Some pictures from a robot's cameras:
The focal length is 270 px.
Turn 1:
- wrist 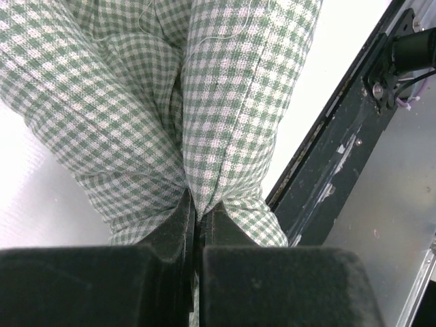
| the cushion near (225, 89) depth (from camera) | 122mm |
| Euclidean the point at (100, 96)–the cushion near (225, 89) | 73mm |
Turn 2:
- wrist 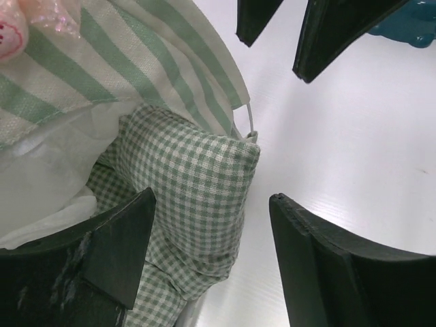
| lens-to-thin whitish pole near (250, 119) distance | 354mm |
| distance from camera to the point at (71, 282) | 76mm |
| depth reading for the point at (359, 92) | 377mm |
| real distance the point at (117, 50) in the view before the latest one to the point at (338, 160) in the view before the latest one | 363mm |
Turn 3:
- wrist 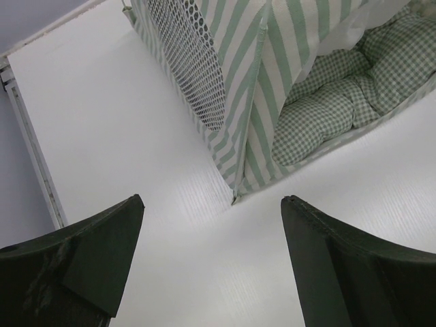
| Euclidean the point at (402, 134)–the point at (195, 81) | 325mm |
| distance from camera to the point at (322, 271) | 90mm |
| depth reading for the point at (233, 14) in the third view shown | 177mm |
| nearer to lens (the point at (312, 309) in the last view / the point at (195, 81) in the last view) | the point at (312, 309) in the last view |
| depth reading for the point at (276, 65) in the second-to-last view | 391mm |
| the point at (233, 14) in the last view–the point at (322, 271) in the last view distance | 164mm |
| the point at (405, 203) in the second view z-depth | 323mm |
